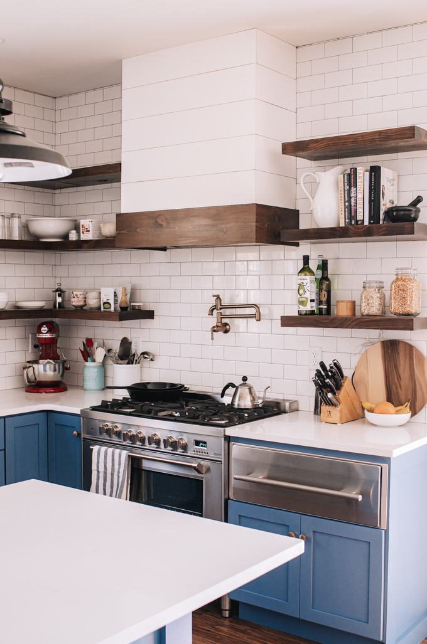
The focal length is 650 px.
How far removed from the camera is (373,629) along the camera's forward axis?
280 centimetres

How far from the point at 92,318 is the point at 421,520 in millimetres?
2408

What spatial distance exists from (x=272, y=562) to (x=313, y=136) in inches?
105

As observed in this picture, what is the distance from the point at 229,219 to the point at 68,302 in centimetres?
200

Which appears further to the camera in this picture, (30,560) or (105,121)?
(105,121)

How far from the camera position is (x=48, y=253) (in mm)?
5031

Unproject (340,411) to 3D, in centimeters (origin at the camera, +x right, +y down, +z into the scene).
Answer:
(64, 45, 330)

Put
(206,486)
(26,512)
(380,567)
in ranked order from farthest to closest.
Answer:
1. (206,486)
2. (380,567)
3. (26,512)

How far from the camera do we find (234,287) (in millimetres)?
4008

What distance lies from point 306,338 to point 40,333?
6.67 ft

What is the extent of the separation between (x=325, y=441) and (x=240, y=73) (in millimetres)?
1961

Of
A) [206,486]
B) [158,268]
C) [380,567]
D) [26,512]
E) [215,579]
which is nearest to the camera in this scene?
[215,579]

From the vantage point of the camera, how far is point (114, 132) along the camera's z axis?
4582 millimetres

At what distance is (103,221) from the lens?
184 inches

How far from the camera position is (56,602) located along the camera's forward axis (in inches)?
54.6

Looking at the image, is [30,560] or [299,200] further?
[299,200]

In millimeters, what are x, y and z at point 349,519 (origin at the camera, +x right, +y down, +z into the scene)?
(598, 870, 2863)

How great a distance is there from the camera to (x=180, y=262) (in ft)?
14.0

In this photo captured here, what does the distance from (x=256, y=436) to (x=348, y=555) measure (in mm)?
675

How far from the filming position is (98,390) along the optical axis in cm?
457

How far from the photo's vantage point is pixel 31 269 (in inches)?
193

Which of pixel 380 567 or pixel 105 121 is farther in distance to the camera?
pixel 105 121

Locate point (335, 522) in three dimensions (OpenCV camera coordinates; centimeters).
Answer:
(54, 89, 290)
